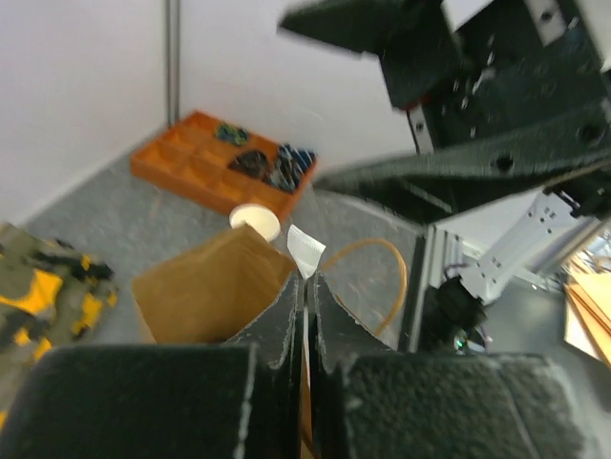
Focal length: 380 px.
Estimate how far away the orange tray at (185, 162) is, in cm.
86.9
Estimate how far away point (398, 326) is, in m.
0.713
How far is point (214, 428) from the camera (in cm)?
3.0
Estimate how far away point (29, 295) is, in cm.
53.3
